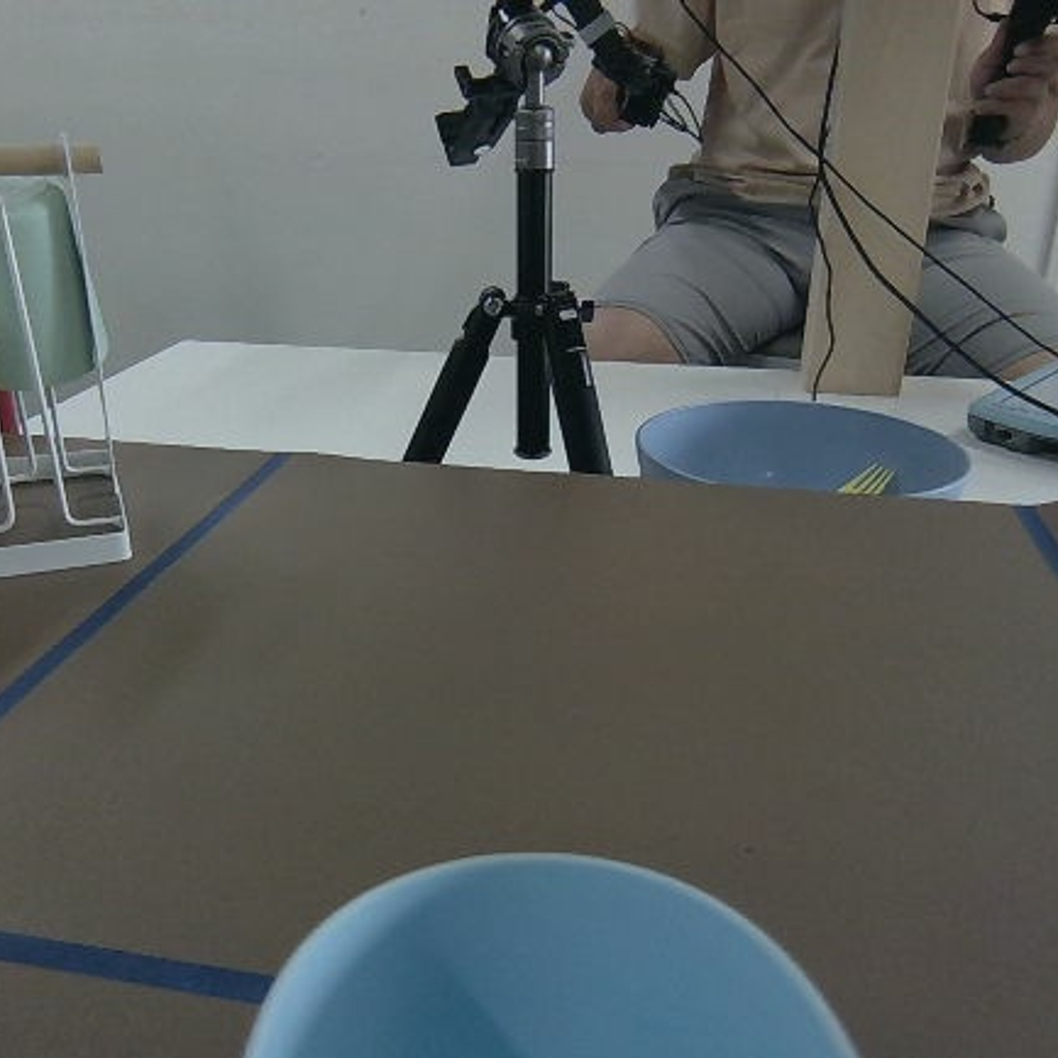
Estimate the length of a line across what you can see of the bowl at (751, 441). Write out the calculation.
Physical size ≈ 19.7 cm
Edge pixels: (636, 434), (965, 455)
Size in pixels = √((965 − 636)² + (455 − 434)²) = 330 px
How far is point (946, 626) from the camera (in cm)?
46.0
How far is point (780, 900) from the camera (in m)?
0.313
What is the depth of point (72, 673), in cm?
42.8
